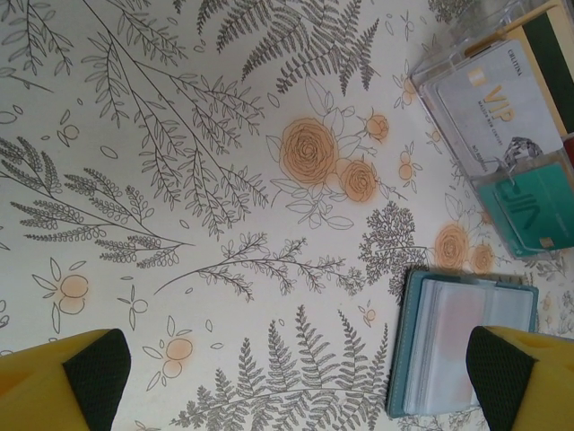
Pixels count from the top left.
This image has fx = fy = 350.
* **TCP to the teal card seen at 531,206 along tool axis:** 181 millimeters
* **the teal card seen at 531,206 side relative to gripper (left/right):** right
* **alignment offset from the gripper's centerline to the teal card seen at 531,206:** right 188 millimeters, then down 41 millimeters
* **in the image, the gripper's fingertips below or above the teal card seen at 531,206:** below
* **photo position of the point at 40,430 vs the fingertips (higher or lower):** lower
